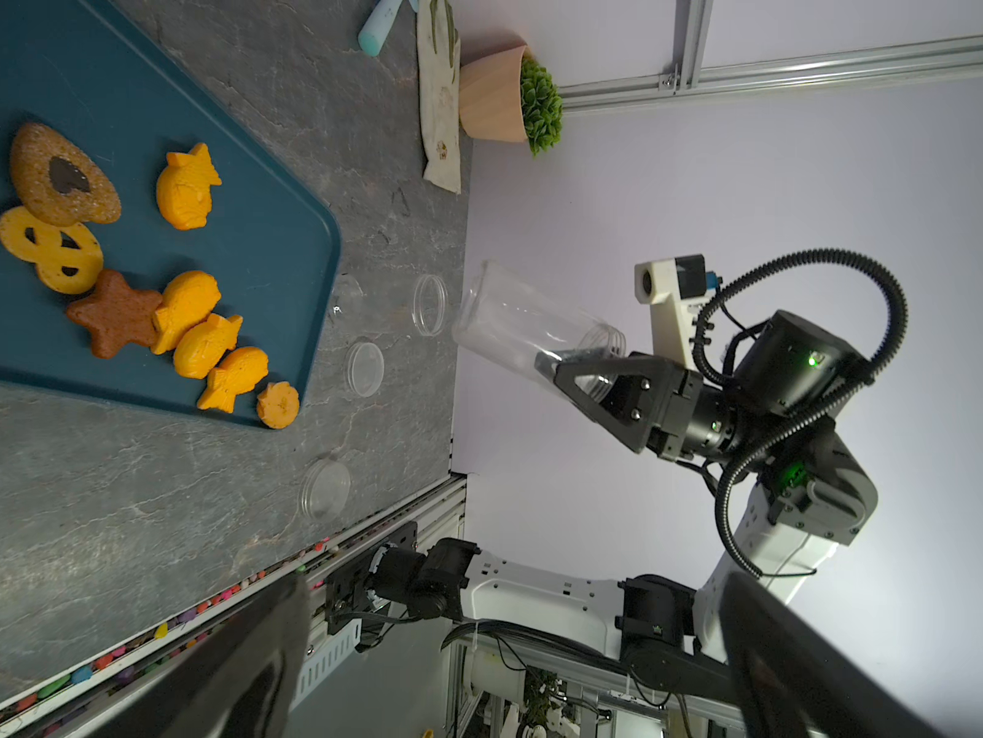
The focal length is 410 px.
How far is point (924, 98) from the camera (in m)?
0.642
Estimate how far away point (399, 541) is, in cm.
62.0
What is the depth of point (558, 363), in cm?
28.5
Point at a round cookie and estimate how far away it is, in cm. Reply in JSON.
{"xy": [67, 193], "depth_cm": 23.0}
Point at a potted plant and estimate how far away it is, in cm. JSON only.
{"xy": [509, 98], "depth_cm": 66.7}
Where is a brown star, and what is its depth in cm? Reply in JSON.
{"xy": [112, 313], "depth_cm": 25.2}
